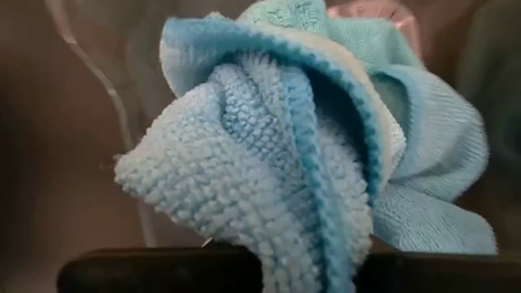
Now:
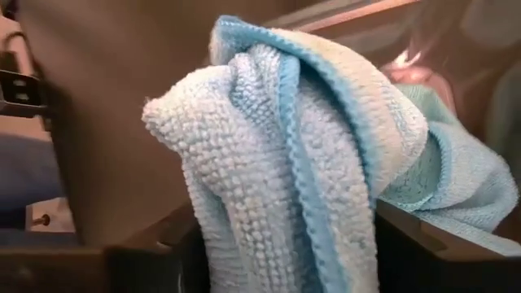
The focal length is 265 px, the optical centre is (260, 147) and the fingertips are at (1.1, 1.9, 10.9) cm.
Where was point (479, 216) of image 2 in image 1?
[446, 185]
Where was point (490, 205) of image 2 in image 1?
[458, 170]
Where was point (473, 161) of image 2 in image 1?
[444, 114]
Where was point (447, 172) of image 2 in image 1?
[416, 129]
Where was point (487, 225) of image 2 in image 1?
[451, 196]
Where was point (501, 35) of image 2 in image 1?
out of view
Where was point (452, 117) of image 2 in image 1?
[417, 59]
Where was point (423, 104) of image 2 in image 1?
[386, 43]
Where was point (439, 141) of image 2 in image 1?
[406, 88]
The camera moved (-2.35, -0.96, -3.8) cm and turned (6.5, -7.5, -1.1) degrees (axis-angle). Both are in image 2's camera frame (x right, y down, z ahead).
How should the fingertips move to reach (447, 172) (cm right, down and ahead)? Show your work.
In image 1: (416, 129)
Lens distortion: too large to triangulate
Depth by eye ~ 13.9 cm
Right of the camera = (x - centre x) * depth / focal length = (447 - 260) * 13.9 / 265 = 9.8 cm
Down from the camera = (y - centre y) * depth / focal length = (172 - 147) * 13.9 / 265 = 1.3 cm
Offset = (right, down, depth) - fingertips = (9.8, 1.3, 13.9) - (1.1, 1.9, 10.9) = (8.7, -0.6, 3.0) cm
Between the fingers? no
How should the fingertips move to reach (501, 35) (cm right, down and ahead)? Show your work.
In image 1: out of view, so can't triangulate
Depth by eye ~ 19.4 cm
Right of the camera ~ 17.9 cm
Down from the camera ~ -8.3 cm
Offset = (right, down, depth) - fingertips = (17.9, -8.3, 19.4) - (1.1, 1.9, 10.9) = (16.8, -10.2, 8.5) cm
Between the fingers? no
